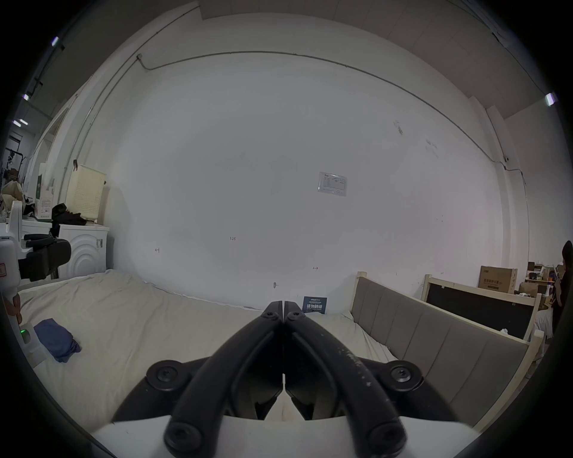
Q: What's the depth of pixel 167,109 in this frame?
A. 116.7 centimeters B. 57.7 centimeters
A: A
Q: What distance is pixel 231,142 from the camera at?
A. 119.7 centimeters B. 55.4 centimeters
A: A
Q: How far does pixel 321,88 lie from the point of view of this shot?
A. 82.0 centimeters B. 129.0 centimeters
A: B
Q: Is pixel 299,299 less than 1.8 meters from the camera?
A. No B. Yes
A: B
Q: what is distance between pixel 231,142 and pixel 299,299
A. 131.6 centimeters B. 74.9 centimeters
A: A
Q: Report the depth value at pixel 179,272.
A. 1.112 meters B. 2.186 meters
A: A
